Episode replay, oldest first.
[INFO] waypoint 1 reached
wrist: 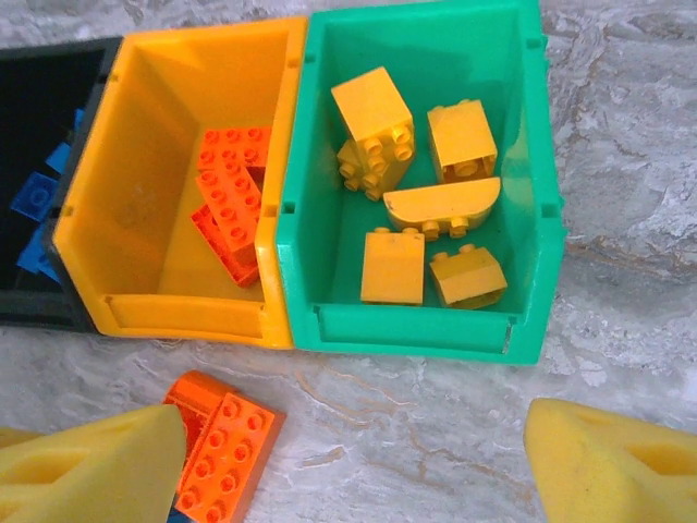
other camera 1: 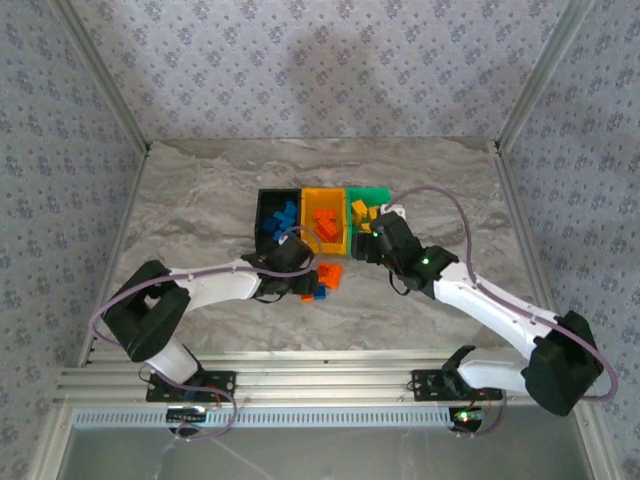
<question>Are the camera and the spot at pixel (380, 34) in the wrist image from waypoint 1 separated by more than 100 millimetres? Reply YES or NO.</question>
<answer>YES</answer>
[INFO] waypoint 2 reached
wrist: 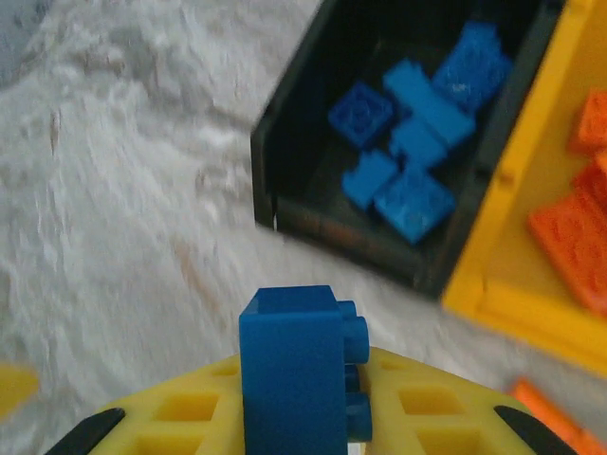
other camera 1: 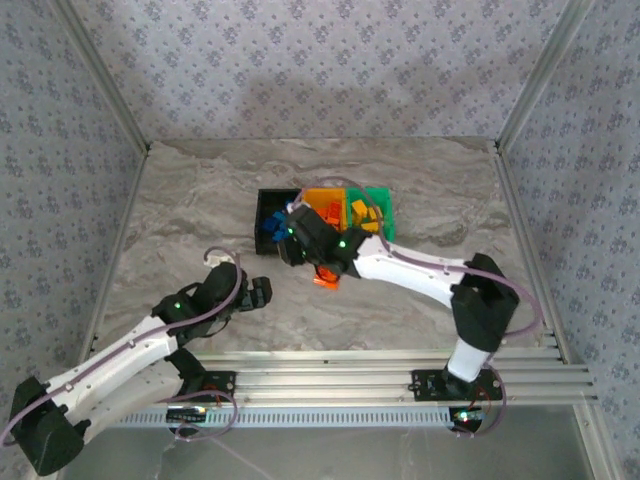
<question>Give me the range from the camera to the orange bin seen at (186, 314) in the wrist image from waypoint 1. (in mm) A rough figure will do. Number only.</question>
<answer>231</answer>
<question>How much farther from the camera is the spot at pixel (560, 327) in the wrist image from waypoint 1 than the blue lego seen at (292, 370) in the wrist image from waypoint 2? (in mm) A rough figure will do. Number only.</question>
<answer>164</answer>
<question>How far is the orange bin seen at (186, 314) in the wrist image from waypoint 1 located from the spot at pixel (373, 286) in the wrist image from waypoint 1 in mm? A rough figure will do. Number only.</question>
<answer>102</answer>
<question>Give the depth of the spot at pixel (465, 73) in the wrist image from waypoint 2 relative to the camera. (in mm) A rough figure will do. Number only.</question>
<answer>210</answer>
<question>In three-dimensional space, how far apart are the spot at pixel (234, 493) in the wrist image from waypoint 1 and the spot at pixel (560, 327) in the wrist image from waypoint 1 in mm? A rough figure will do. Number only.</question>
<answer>193</answer>
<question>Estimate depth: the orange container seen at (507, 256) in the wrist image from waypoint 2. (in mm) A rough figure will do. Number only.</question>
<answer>215</answer>
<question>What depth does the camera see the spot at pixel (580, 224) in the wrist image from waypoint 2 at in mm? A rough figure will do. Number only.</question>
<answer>199</answer>
